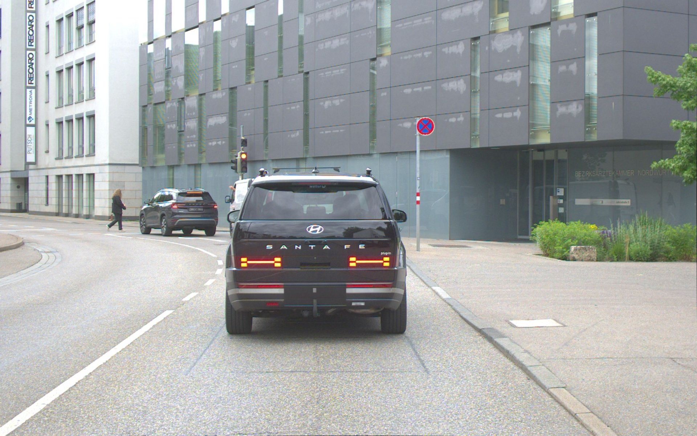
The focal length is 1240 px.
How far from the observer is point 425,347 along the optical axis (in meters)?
12.2

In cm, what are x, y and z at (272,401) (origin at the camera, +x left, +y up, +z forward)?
(53, -135, 899)

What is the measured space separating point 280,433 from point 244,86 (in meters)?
47.1

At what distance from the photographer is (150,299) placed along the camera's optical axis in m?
17.8

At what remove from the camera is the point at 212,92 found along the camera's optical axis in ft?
191

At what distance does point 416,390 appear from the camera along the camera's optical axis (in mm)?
9597

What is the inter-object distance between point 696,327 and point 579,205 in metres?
23.9

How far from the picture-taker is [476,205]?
3816 cm

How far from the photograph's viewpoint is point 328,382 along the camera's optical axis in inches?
389

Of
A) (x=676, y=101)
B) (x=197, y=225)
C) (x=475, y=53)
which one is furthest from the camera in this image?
(x=197, y=225)

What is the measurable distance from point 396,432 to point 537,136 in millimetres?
26822

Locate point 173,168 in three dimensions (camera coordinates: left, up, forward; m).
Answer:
(8.81, 2.26, 63.44)

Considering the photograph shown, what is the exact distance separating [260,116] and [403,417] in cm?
4450

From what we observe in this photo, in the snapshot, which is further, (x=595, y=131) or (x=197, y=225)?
(x=197, y=225)

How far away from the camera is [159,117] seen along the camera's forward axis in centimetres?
6496

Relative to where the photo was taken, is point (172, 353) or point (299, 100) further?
point (299, 100)

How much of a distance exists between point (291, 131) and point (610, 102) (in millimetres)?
20390

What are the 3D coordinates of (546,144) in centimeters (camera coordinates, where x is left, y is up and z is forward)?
(-539, 186, 3349)

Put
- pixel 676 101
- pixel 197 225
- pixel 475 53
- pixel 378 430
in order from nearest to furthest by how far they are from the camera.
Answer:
pixel 378 430 → pixel 676 101 → pixel 475 53 → pixel 197 225

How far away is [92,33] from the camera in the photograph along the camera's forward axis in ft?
261

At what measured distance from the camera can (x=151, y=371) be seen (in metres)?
10.5

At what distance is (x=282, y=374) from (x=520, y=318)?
16.0 ft

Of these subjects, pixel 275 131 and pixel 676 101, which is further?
pixel 275 131
